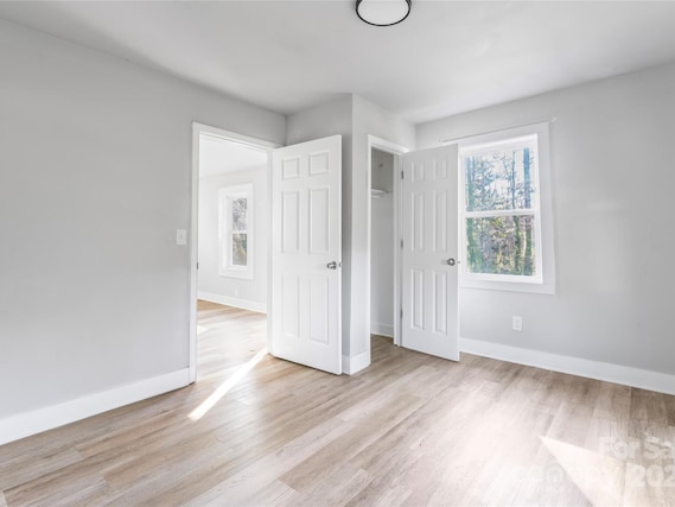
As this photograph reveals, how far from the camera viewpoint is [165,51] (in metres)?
2.44

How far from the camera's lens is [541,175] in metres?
3.19

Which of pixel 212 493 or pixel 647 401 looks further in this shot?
pixel 647 401

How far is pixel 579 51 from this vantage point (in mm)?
2454

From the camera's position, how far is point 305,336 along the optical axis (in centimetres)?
330

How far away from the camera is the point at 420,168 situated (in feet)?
11.9

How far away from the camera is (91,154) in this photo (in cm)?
241

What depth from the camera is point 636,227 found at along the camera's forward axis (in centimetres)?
274

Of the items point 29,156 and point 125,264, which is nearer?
point 29,156

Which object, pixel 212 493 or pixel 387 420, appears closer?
pixel 212 493

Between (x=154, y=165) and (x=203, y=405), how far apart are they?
184cm

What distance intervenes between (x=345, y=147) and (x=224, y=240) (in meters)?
4.16

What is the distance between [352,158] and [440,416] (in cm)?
219

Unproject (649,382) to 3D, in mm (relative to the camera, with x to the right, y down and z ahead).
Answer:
(2443, 1011, 2694)

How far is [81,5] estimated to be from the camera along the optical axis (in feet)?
6.44

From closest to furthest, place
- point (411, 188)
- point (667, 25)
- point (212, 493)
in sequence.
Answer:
1. point (212, 493)
2. point (667, 25)
3. point (411, 188)

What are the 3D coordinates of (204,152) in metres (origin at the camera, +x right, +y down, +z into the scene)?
(-1.93, -1.47, 5.11)

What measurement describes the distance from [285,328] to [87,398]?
1624 millimetres

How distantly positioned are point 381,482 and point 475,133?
10.7 feet

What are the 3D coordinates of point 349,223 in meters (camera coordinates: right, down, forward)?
(0.11, -0.27, 3.17)

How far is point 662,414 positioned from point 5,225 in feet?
14.2

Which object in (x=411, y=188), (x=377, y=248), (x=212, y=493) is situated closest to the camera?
(x=212, y=493)

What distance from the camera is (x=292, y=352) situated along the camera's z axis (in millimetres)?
3405
